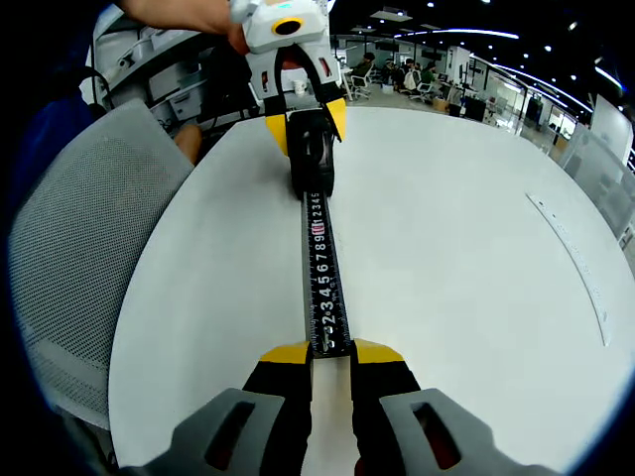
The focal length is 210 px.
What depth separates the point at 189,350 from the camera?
0.120 metres

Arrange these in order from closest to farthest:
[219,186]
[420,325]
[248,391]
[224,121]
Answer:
1. [248,391]
2. [420,325]
3. [219,186]
4. [224,121]

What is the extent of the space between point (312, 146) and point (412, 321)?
0.575 ft

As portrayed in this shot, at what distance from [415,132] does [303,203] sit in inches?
12.74

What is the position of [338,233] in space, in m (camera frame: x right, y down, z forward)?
(0.012, -0.009, 0.188)

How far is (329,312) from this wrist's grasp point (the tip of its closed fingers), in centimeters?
1.9

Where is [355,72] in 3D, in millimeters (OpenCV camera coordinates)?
(611, -3463, 3210)

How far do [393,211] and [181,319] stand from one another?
0.222 m

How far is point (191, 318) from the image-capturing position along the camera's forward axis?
13.7 cm

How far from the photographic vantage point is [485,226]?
0.187m

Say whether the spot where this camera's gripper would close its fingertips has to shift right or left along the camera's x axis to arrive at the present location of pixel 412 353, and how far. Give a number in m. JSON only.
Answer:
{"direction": "right", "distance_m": 0.053}

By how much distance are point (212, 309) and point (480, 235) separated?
26.2 cm

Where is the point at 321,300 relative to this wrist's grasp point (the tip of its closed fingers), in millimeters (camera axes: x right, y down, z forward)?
(-6, -24, 8)

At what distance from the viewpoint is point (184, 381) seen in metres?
0.103

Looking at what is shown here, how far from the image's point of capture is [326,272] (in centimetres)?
14.9

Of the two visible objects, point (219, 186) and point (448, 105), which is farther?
point (448, 105)

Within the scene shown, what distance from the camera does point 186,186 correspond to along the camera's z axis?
0.274m

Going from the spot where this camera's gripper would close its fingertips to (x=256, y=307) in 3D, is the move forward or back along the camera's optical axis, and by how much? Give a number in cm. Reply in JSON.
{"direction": "forward", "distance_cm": 1.9}

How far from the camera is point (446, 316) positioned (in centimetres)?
13.1

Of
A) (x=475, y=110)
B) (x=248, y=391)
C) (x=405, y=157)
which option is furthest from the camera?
(x=475, y=110)

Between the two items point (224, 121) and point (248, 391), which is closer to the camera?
point (248, 391)

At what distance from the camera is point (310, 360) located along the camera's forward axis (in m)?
0.087

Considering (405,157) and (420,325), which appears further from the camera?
(405,157)

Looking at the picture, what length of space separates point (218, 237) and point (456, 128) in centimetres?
59.0

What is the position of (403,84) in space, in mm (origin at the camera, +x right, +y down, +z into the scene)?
(1858, -3796, 3728)

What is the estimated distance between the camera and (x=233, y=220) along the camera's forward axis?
210mm

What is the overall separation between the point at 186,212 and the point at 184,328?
6.28 inches
